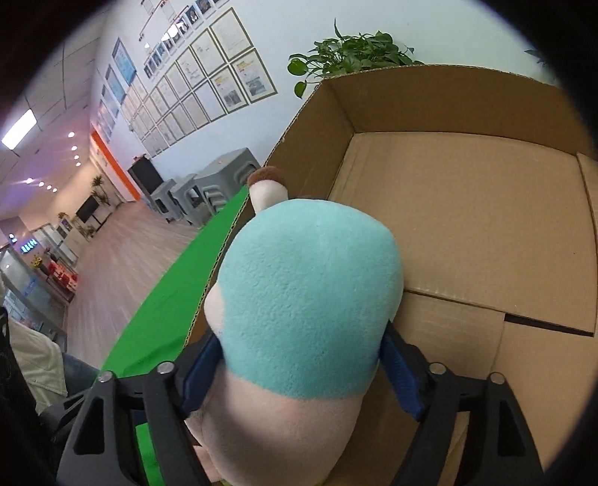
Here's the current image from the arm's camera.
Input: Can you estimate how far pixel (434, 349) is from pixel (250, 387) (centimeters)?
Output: Just about 12.4 cm.
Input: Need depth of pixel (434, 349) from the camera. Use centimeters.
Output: The depth is 12.9 cm.
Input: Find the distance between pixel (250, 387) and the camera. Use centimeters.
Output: Roughly 8.5 cm from the viewpoint.
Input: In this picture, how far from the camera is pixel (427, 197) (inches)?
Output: Depth: 7.2 in.
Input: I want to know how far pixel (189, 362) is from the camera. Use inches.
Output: That's 3.1 in.
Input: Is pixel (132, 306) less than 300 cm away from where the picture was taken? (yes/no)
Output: yes
